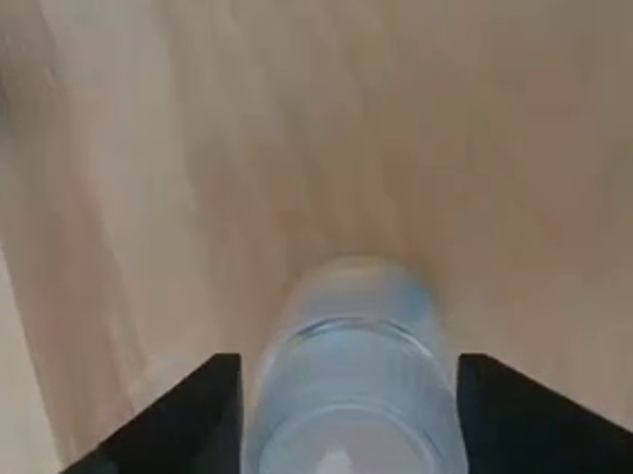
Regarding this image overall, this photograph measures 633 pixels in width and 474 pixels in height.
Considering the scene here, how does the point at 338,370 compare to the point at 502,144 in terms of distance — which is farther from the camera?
the point at 502,144

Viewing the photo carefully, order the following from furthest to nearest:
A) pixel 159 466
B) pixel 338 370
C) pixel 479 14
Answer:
1. pixel 479 14
2. pixel 338 370
3. pixel 159 466

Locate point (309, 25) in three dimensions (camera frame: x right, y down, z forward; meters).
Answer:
(-0.001, -0.041, 0.141)

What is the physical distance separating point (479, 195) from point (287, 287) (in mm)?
43

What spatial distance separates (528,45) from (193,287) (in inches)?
3.25

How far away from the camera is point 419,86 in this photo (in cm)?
14.2

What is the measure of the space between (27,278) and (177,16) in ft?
0.216

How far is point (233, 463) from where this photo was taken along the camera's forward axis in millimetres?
90

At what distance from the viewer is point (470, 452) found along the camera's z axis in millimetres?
97

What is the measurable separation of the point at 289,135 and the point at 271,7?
2.5 centimetres

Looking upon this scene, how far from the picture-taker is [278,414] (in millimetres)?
96

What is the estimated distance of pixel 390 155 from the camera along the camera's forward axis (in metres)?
0.145

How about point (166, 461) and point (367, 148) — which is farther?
point (367, 148)

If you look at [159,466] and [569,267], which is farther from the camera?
[569,267]

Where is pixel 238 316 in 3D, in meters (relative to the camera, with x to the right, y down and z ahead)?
(-0.017, 0.017, 0.155)

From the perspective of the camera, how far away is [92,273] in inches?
6.15

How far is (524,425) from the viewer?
0.080 meters

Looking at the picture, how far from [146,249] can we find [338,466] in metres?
0.077

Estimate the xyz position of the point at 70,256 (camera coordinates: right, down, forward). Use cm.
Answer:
(-5.4, 0.4, 15.6)

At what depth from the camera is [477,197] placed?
14.5 cm

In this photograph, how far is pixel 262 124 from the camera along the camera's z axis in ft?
0.479

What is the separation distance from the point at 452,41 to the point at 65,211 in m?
0.087

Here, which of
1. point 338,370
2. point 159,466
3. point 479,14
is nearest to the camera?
point 159,466
